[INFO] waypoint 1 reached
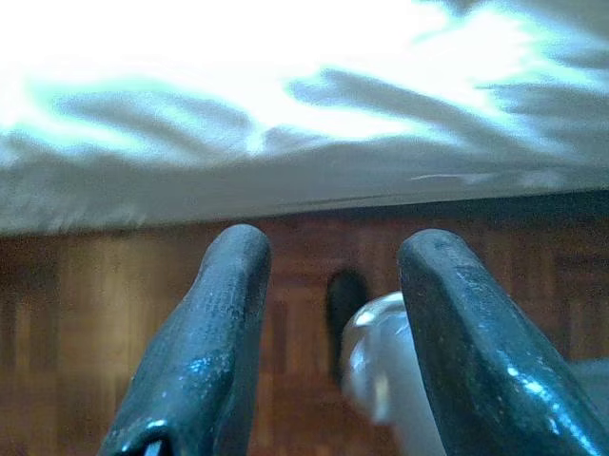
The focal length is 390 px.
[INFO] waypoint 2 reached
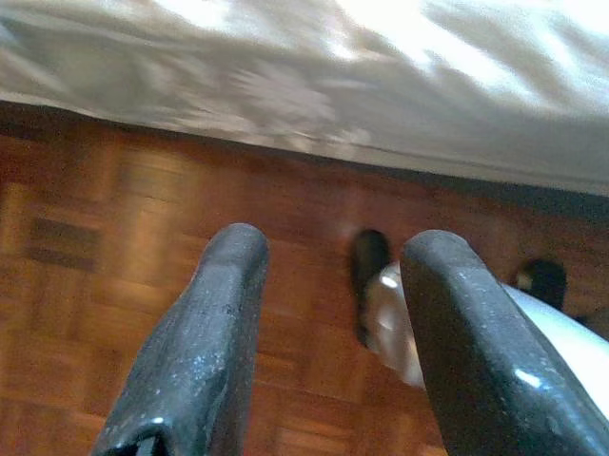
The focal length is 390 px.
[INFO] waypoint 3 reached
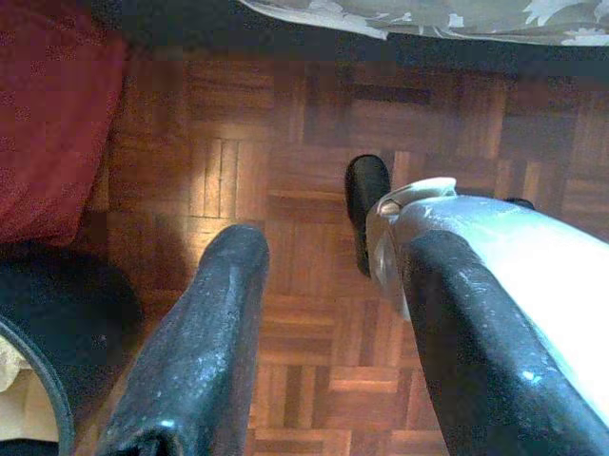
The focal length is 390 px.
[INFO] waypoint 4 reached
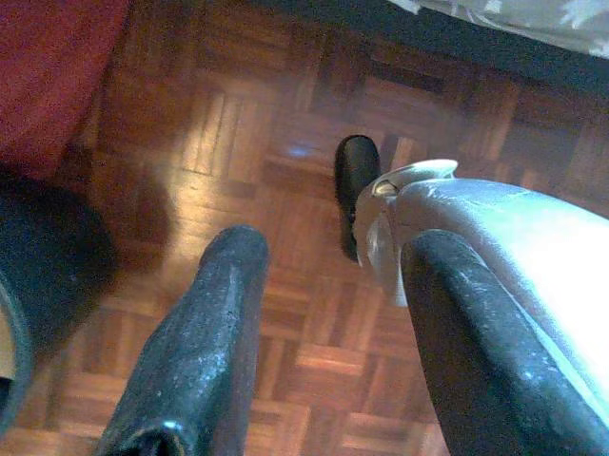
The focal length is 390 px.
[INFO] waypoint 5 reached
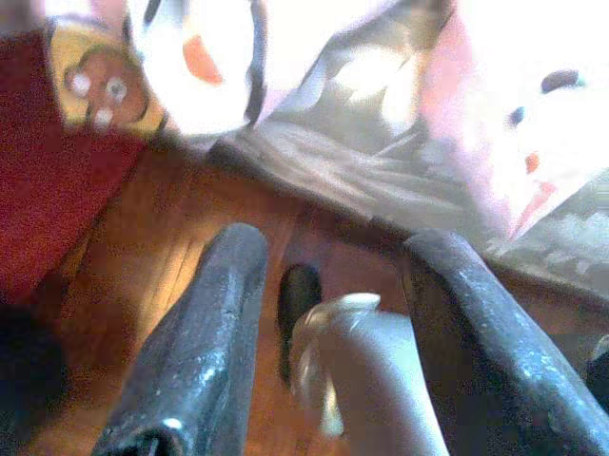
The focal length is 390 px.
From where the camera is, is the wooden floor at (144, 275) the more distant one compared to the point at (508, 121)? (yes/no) Yes.
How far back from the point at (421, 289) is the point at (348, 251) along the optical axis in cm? The depth of the point at (348, 251) minus the depth of the point at (421, 289) comes out to 55.2 centimeters.
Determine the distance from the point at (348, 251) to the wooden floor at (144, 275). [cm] Straight-line distance, the point at (348, 251) to the wooden floor at (144, 275): 33.7 centimeters.
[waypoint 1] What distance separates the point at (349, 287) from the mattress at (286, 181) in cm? The vector from the point at (349, 287) to the mattress at (286, 181) has a length of 41.6 centimeters.
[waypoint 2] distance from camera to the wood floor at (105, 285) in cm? Measured from the camera, the wood floor at (105, 285) is 65.4 centimeters away.
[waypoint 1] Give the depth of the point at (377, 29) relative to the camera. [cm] The point at (377, 29) lies at roughly 23.1 centimeters from the camera.
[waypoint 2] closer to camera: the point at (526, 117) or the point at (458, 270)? Between the point at (526, 117) and the point at (458, 270), the one more in the foreground is the point at (458, 270).
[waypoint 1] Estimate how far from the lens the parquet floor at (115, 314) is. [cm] The camera sees the parquet floor at (115, 314) at a depth of 69.1 centimeters.
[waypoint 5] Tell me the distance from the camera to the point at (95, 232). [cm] The camera sees the point at (95, 232) at a depth of 60.0 centimeters.
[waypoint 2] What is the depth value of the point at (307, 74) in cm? The point at (307, 74) has a depth from the camera of 27.4 centimeters.
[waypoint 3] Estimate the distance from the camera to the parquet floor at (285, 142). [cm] The distance from the camera to the parquet floor at (285, 142) comes out to 60.8 centimeters.
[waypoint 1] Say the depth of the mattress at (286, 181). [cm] The mattress at (286, 181) appears at a camera distance of 28.4 centimeters.
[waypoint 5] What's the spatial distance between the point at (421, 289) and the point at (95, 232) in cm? In the real scene, the point at (421, 289) and the point at (95, 232) are separated by 62.9 centimeters, point to point.
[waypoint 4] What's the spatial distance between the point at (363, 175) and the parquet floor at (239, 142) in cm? Measured in 3D, the distance from the point at (363, 175) to the parquet floor at (239, 142) is 20.0 centimeters.
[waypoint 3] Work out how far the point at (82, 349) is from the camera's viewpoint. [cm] From where the picture was taken, the point at (82, 349) is about 41.8 centimeters away.
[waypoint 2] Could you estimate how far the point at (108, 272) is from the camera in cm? Seen from the camera, the point at (108, 272) lies at a depth of 65.3 centimeters.
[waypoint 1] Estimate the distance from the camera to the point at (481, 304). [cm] The distance from the camera to the point at (481, 304) is 6.5 centimeters.
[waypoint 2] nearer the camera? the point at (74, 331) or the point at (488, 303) Of the point at (74, 331) and the point at (488, 303), nearest the camera position is the point at (488, 303).
